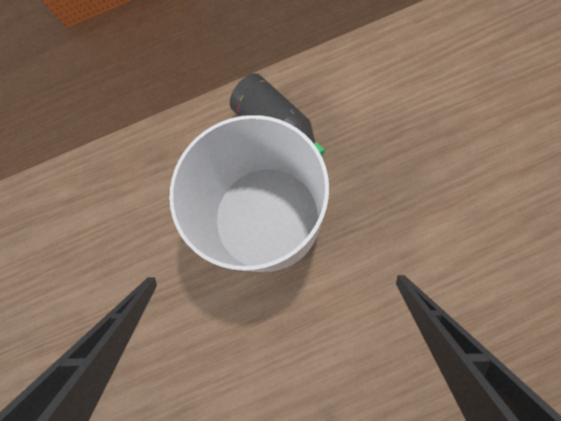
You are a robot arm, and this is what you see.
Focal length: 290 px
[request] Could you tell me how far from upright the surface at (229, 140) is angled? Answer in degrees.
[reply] 0
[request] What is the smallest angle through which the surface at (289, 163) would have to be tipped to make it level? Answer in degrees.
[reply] 89
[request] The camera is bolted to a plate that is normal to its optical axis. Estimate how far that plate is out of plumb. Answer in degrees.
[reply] 76
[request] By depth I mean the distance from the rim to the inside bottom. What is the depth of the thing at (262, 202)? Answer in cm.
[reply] 12.3
